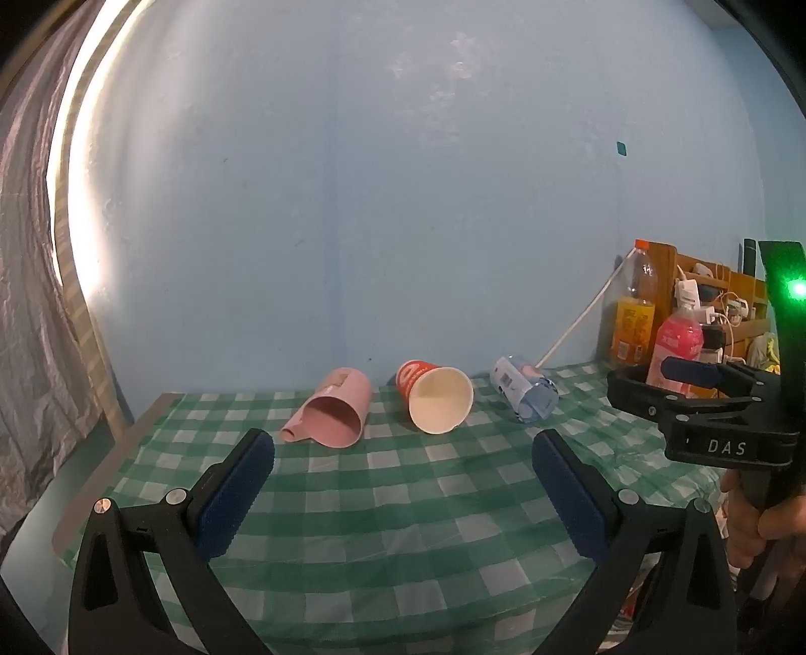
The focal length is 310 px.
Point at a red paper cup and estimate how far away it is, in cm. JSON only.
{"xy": [436, 396], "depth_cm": 42.6}
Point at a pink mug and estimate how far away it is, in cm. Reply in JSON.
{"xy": [333, 411], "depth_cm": 39.6}
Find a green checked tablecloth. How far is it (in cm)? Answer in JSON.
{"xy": [403, 504], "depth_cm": 27.1}
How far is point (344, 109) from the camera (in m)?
0.370
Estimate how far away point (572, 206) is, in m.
0.470
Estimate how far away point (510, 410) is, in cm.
43.1
